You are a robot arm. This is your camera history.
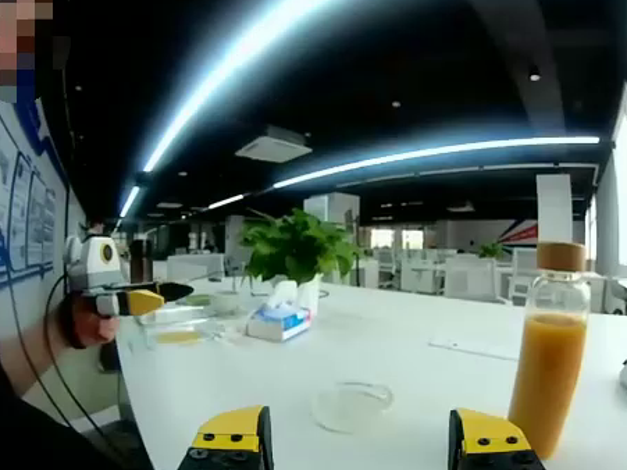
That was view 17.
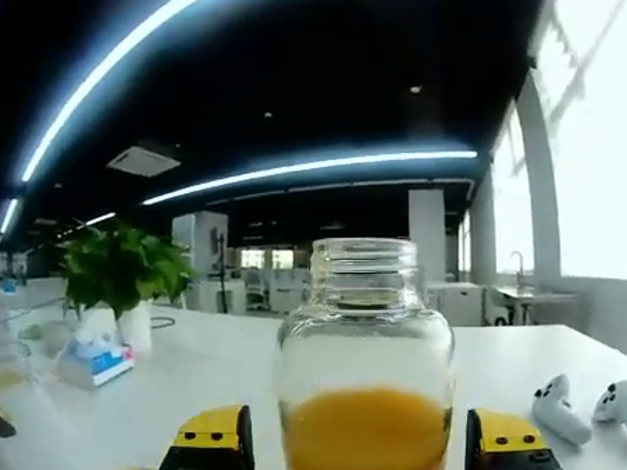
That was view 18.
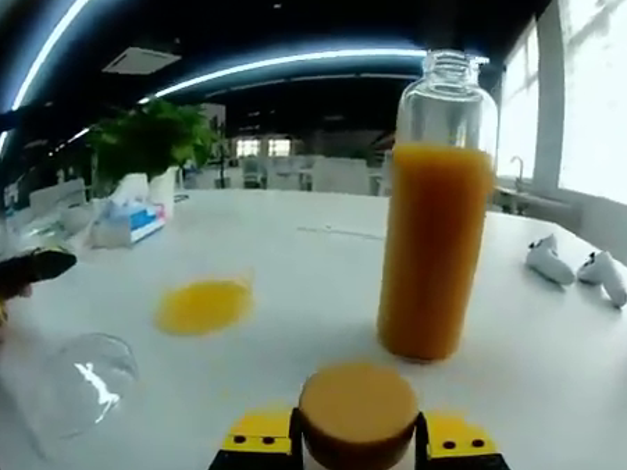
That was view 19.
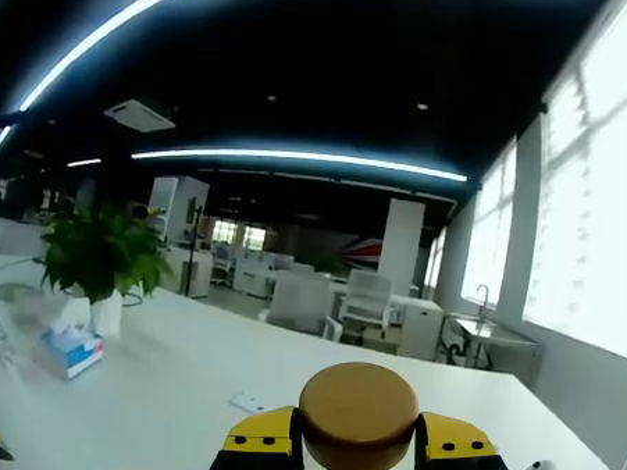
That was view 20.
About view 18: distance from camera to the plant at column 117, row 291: 1.8 ft
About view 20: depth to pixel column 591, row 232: 3.3 ft
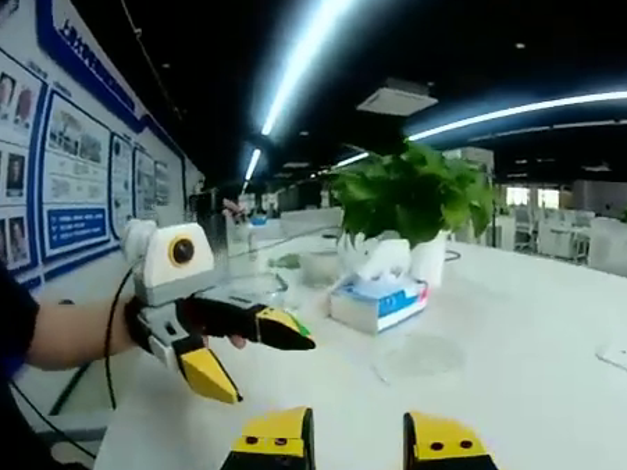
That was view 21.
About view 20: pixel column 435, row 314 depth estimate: 9.0 ft
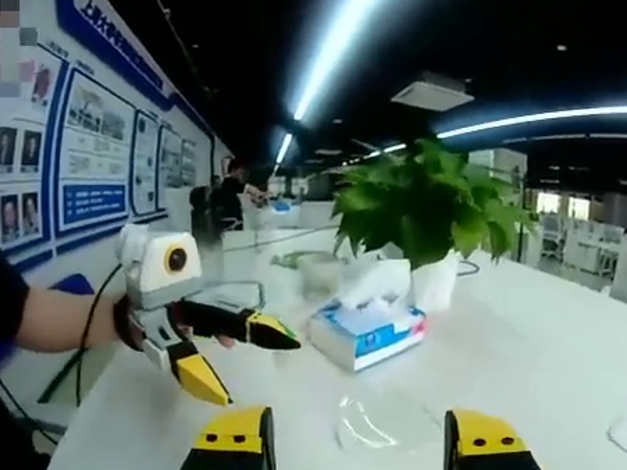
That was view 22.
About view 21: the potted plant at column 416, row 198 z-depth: 1.7 ft
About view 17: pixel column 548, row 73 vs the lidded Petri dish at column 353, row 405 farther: Pixel column 548, row 73
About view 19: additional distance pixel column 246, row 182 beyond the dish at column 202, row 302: 15.5 ft
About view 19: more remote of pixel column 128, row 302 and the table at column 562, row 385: Pixel column 128, row 302
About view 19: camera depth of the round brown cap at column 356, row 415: 0.3 ft
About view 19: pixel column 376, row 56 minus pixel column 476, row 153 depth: 12.0 ft
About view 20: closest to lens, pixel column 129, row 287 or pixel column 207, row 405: Pixel column 207, row 405
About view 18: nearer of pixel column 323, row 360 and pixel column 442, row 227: Pixel column 323, row 360
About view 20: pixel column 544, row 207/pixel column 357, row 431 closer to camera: Pixel column 357, row 431
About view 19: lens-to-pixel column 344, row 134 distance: 16.1 ft
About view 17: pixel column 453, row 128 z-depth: 11.6 ft
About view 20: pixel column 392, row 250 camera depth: 15.1 ft
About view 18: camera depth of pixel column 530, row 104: 6.1 ft
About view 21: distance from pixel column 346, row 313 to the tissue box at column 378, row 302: 0.2 ft
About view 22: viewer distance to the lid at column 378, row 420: 0.8 ft
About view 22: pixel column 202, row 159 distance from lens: 17.9 ft
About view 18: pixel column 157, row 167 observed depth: 13.2 ft
